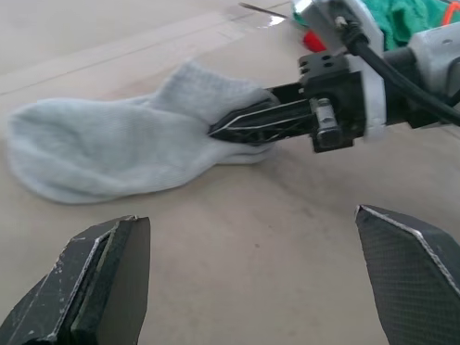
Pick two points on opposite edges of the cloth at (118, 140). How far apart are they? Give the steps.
Physical span ≈ 14.9 cm
Edge pixels: (10, 169), (228, 112)
Span in the image = √((228 - 10)² + (169 - 112)²) = 225 px
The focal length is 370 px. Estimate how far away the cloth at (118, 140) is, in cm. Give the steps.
Distance from the camera = focal length · physical span / span in the image = 370 · 14.9 / 225 = 24.5 cm
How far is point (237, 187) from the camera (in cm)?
26.5
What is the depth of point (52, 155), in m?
0.24
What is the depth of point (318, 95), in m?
0.24
